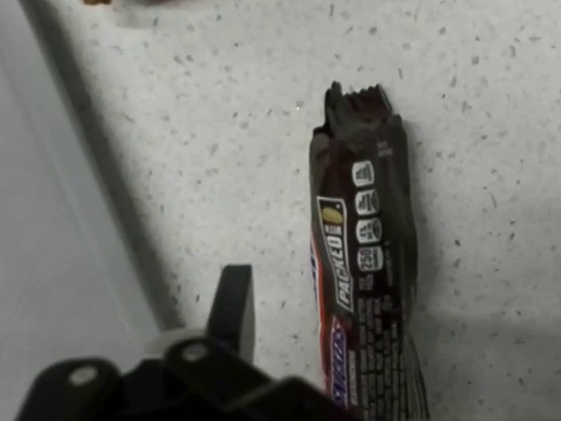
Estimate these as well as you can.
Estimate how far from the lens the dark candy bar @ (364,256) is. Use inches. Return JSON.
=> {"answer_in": 7.3}
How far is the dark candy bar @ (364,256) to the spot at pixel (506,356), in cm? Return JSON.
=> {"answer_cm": 8.0}
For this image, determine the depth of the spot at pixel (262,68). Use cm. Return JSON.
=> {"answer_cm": 20.6}
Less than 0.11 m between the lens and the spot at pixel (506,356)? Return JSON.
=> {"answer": false}
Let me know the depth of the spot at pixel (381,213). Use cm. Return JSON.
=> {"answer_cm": 18.5}
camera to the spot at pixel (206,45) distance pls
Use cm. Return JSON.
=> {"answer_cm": 20.5}
